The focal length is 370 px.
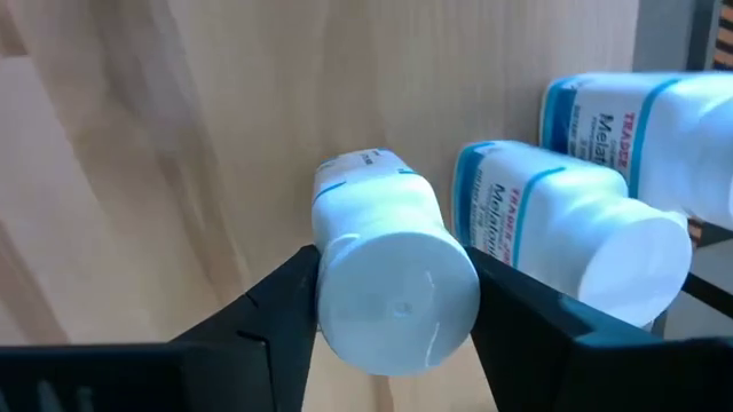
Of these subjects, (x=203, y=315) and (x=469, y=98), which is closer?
(x=469, y=98)

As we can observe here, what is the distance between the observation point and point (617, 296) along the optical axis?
105 millimetres

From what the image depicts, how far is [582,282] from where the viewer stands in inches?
3.99

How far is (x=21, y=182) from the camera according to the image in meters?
0.179

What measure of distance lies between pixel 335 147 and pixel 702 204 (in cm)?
12.7

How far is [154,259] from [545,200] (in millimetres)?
198

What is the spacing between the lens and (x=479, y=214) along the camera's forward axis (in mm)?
154

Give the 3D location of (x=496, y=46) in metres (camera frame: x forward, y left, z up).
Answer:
(0.162, -0.057, 0.071)

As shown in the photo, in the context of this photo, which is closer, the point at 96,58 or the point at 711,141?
the point at 711,141

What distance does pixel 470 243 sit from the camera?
16.8 centimetres

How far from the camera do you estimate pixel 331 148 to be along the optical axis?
162mm

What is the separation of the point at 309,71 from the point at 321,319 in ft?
0.337

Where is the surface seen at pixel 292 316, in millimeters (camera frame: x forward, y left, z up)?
(74, 14, -21)

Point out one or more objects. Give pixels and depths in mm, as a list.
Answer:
- cap (333, 270): 85 mm

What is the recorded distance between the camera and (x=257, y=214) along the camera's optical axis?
0.211m

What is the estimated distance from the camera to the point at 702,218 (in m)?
0.113

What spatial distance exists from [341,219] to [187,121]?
0.128 meters
